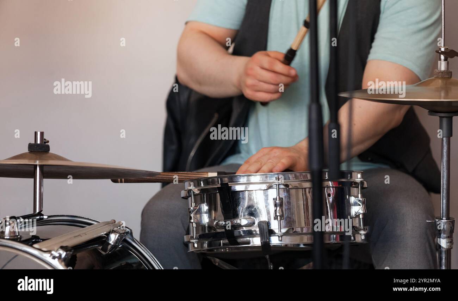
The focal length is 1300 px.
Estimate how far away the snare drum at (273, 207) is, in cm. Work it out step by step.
Edge pixels: (189, 216), (365, 209)
Actual span ~ 31.7 cm
Span in pixels = sqrt((365 - 189)**2 + (216 - 209)**2) = 176 px
Depth = focal length * actual span / span in pixels = 1300 * 31.7 / 176 = 234.1 cm
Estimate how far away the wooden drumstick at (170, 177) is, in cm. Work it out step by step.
Edge pixels: (111, 180), (229, 172)
Actual span ~ 23.3 cm
Span in pixels = sqrt((229 - 111)**2 + (180 - 172)**2) = 118 px
Depth = focal length * actual span / span in pixels = 1300 * 23.3 / 118 = 256.7 cm
